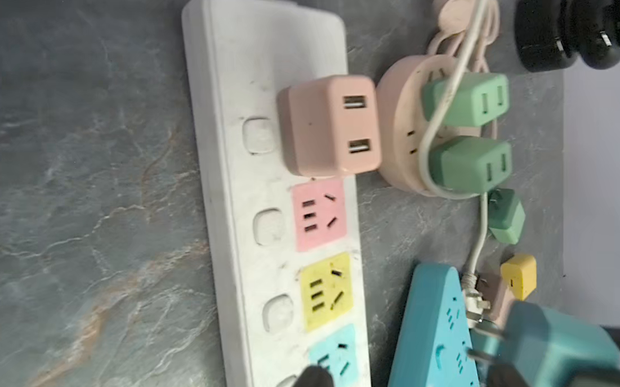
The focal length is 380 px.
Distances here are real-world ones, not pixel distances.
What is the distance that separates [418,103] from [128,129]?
0.534 ft

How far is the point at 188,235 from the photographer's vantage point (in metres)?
0.204

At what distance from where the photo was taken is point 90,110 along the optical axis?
179 millimetres

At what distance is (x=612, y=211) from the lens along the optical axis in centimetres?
52.6

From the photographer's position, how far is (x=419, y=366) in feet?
0.868

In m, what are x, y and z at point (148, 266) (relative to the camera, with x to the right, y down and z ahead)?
(-0.068, 0.030, 0.196)

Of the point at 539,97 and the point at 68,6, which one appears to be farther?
the point at 539,97

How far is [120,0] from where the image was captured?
181mm

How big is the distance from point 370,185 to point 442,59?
99mm

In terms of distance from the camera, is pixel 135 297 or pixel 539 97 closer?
pixel 135 297

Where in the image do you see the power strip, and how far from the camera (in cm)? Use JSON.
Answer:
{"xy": [232, 71], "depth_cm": 17.7}

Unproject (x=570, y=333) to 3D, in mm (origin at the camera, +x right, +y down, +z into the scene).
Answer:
(98, 50, 127)

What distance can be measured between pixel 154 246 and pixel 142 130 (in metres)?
0.049

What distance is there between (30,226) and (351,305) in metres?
0.147

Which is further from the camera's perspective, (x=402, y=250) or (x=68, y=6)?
(x=402, y=250)

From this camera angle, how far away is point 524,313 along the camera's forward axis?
5.43 inches

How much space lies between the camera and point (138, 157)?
0.621 ft

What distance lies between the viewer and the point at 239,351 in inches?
7.74
